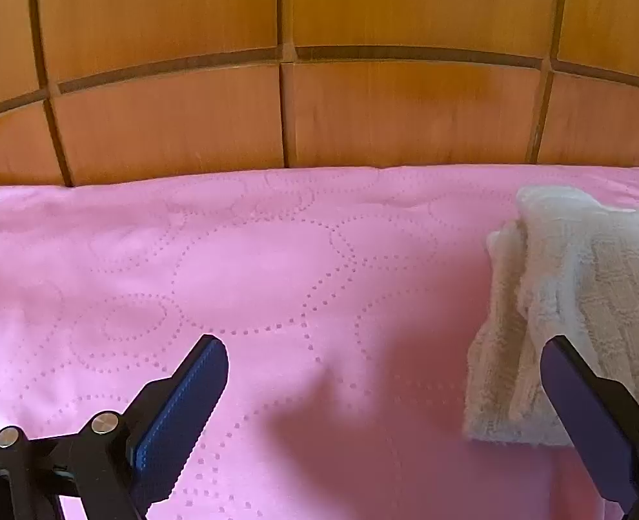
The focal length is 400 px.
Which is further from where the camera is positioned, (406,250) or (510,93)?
(510,93)

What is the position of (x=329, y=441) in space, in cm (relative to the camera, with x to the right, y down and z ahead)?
(0.3, 10.8, 22.1)

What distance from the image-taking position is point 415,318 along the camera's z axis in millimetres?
294

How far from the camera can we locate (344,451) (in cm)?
21.4

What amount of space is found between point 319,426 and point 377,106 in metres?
0.431

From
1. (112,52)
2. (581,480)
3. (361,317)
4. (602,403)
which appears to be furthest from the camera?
(112,52)

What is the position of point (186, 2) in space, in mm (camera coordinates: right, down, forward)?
(-184, -316, 409)

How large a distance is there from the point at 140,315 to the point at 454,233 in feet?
1.003

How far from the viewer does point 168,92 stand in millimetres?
481

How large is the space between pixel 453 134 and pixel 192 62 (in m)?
0.386

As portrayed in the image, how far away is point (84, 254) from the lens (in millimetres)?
384

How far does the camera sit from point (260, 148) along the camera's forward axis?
1.788ft

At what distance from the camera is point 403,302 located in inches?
12.16

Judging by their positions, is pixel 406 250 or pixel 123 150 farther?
pixel 123 150

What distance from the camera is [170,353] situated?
0.279 meters

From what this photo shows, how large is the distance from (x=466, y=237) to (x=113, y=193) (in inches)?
18.41

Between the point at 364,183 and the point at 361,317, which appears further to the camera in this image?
the point at 364,183

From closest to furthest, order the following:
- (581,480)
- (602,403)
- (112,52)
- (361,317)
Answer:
(602,403), (581,480), (361,317), (112,52)

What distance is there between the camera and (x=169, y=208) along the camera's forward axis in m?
0.461

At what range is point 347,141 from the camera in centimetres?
54.6

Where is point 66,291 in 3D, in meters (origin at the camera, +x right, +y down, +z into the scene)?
(-0.252, 0.035, 0.334)

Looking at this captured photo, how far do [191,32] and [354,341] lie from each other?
42.8 centimetres

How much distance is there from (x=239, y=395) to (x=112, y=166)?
1.483ft
